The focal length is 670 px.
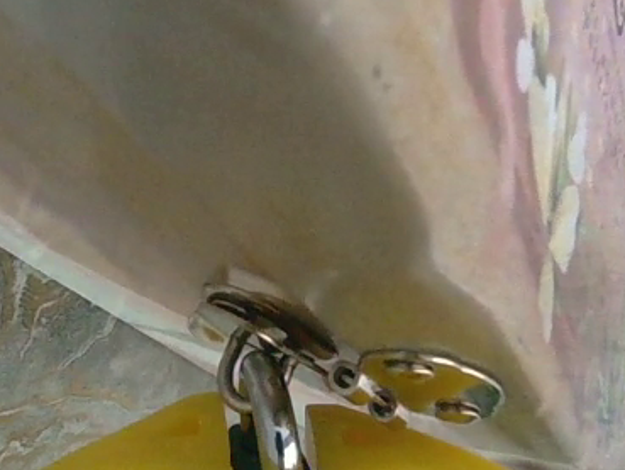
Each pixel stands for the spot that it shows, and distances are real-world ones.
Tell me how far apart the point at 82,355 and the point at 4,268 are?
25mm

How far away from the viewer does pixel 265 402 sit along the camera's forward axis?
0.076 meters

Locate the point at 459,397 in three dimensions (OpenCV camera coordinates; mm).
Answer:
(17, 19, 82)

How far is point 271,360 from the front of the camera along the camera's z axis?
82 mm

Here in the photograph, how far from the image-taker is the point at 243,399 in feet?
0.259

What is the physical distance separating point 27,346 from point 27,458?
21 millimetres

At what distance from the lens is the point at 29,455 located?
0.119 meters

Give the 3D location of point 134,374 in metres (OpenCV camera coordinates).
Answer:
(-0.037, 0.029, 0.139)

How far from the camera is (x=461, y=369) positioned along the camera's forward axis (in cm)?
8.1

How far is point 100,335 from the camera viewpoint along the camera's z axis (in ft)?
0.426

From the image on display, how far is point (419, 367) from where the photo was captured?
0.269 ft

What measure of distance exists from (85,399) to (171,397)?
0.082 feet

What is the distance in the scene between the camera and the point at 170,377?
0.148 meters

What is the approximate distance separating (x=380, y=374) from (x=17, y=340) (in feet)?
0.219
